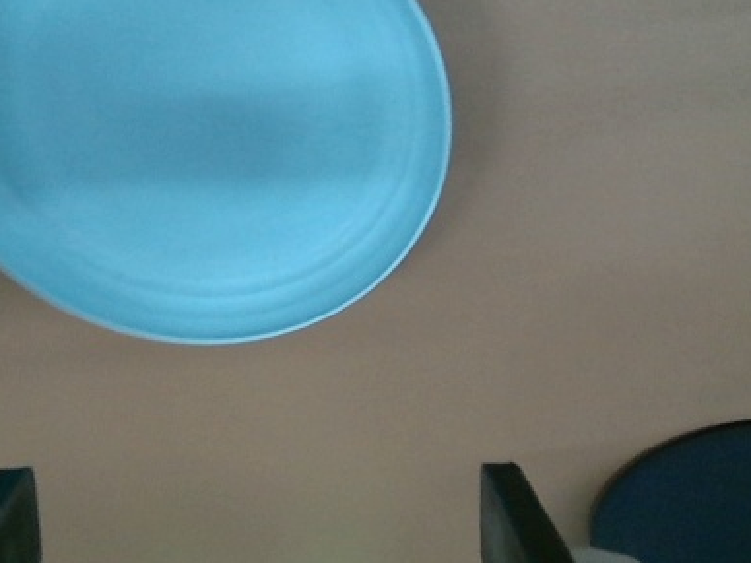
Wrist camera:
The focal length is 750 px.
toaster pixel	Toaster not visible
